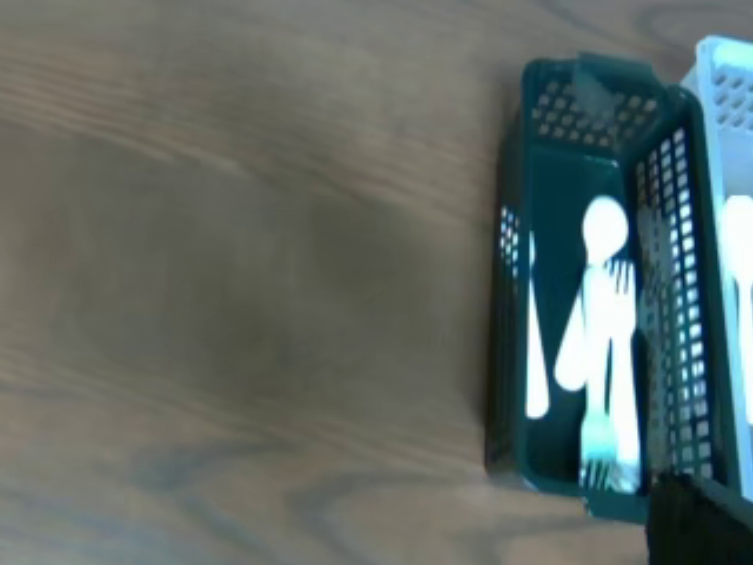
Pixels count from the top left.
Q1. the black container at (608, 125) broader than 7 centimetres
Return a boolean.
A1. true

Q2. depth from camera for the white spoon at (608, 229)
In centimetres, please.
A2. 56.0 centimetres

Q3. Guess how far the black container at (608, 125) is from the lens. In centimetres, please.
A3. 56.2 centimetres

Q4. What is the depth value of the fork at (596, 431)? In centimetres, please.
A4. 49.4 centimetres

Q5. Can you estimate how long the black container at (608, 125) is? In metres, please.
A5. 0.301 metres

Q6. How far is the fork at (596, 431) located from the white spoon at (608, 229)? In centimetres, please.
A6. 15.3 centimetres

